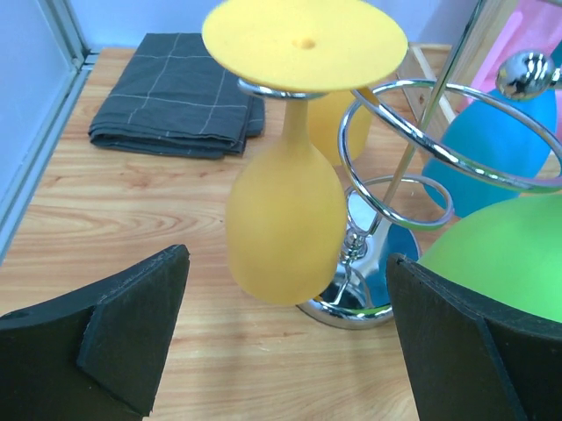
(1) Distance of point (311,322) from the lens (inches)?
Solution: Estimated at 12 inches.
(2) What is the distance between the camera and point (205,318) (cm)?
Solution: 30 centimeters.
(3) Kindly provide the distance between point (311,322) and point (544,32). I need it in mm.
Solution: My estimate is 485 millimeters.
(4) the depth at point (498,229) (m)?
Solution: 0.15 meters, roughly.
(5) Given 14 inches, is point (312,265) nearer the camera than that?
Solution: yes
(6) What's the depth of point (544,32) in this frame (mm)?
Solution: Depth: 448 millimeters.
